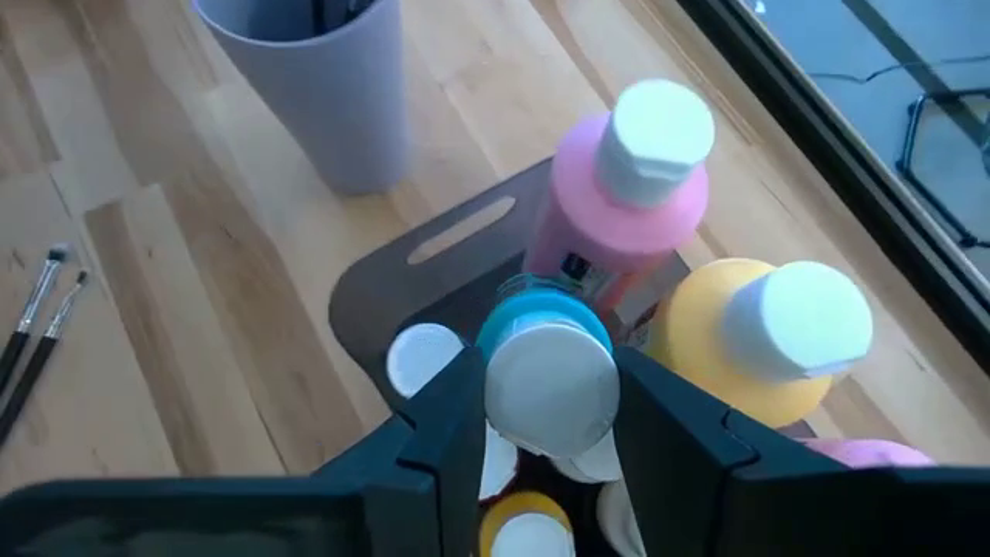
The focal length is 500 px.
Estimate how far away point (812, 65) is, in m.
1.408
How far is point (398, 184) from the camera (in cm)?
30.2
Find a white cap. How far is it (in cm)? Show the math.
Pixel: (658, 140)
Endpoints: (605, 185), (695, 94)
Size in the image = sqrt((695 - 605)^2 + (185 - 94)^2) = 128 px
Real size: about 3.3 cm
Distance = focal length * real size / size in the image = 500 * 3.3 / 128 = 12.9 cm
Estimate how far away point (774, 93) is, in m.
0.328
